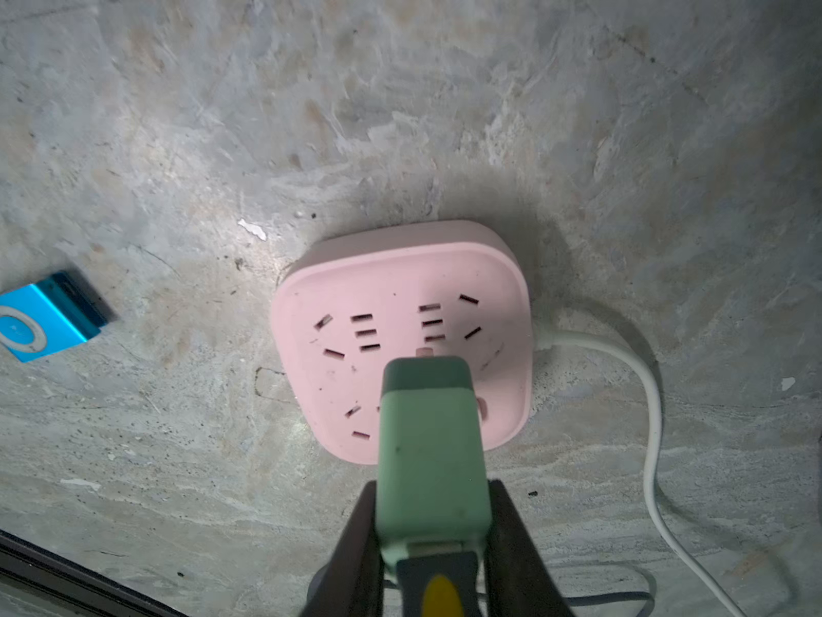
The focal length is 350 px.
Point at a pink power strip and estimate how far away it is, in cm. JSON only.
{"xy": [383, 294], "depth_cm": 12.3}
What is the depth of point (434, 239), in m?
0.121
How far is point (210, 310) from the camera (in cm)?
15.9
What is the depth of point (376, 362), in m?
0.136
